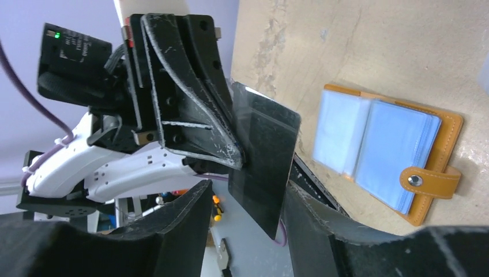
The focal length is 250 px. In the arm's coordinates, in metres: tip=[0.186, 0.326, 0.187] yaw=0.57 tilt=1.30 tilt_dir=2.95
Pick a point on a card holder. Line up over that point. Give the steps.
Card holder: pixel (430, 181)
Going straight down, the gripper lands at: (257, 185)
Gap right in the image ≈ 0.013 m
Gap up in the image ≈ -0.008 m
Image right, in the arm's axes = (cos(yaw), sin(yaw)) = (cos(0.57), sin(0.57)) = (0.842, 0.540)
Image up, in the arm's axes = (-sin(yaw), cos(yaw)) = (-0.540, 0.842)
Move = gap right × image right + gap up × image up = 0.013 × (0.842, 0.540) + (-0.008) × (-0.540, 0.842) = (0.015, 0.000) m
Target = tip + move = (0.186, 0.326) + (0.015, 0.000) = (0.201, 0.326) m
Length of the move = √(0.015² + 0.000²) = 0.015 m
Lined up already (within 0.02 m)? 0.015 < 0.02, so yes
